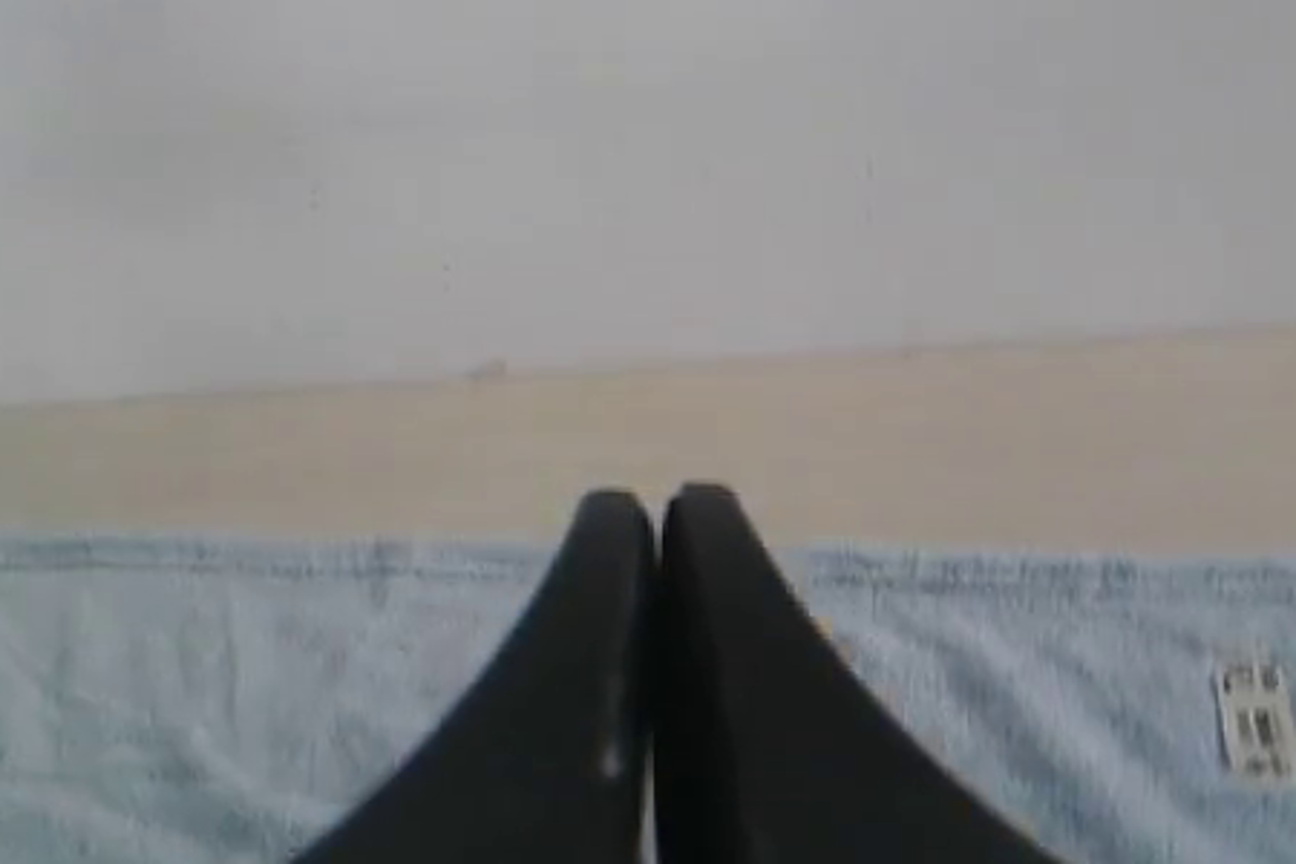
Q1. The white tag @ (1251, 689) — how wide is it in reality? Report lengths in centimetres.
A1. ~2.3 cm.

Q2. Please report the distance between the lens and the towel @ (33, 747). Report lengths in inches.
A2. ~20.6 in.

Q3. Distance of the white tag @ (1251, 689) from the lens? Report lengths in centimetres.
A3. ~46.2 cm.

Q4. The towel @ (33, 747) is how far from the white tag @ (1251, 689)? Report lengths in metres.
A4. ~0.420 m.

